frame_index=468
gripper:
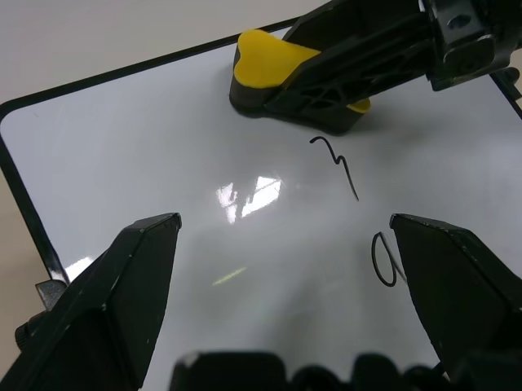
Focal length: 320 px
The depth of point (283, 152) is 6.7 inches.
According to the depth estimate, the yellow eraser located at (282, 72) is 6.0 inches from the camera.
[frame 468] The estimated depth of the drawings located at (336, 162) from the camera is 6.8 inches.
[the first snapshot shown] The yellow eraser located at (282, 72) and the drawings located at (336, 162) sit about 2.1 inches from each other.
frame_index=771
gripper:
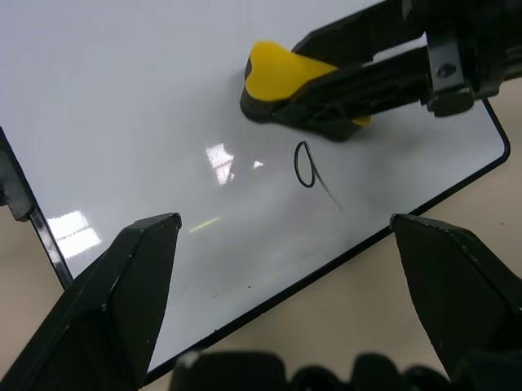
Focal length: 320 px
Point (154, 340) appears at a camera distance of 3.2 inches.
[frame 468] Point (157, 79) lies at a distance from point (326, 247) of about 4.9 inches.
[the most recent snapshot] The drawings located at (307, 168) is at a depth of 7.1 inches.
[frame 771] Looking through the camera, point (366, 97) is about 5.5 inches away.
